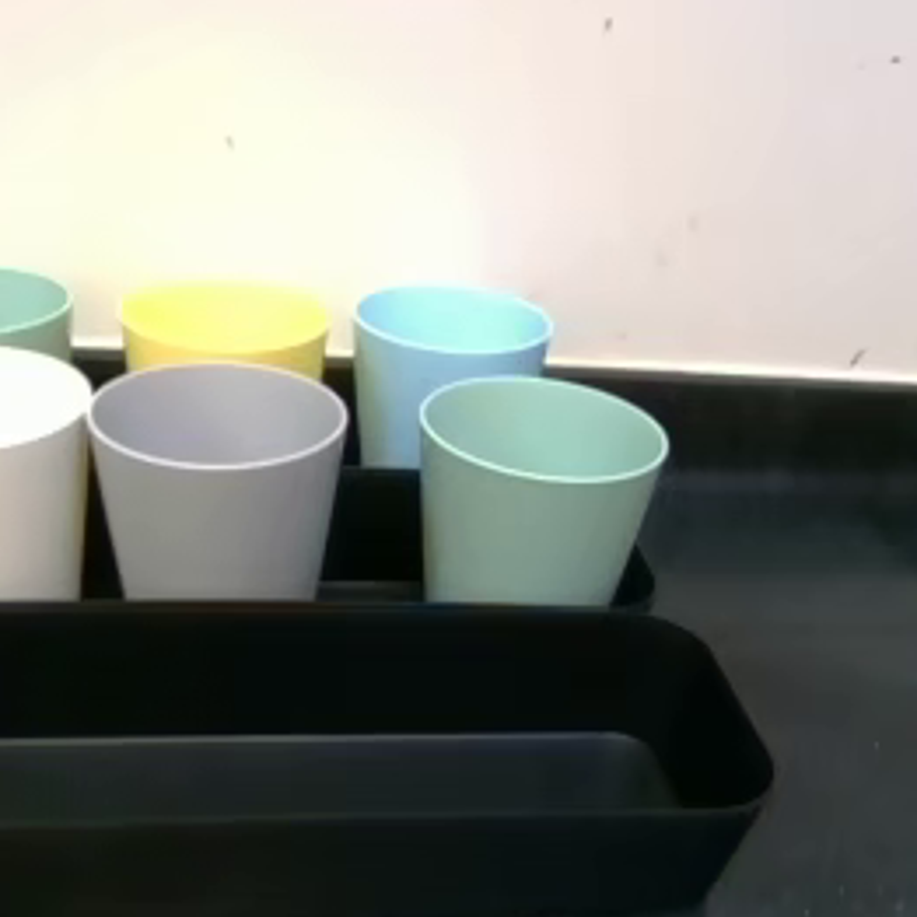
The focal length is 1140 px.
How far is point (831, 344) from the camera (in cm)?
51.9
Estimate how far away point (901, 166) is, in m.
0.481
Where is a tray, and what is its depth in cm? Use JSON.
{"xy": [127, 761], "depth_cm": 33.1}
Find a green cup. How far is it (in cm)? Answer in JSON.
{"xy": [547, 526], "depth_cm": 33.5}
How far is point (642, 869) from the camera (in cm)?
28.3
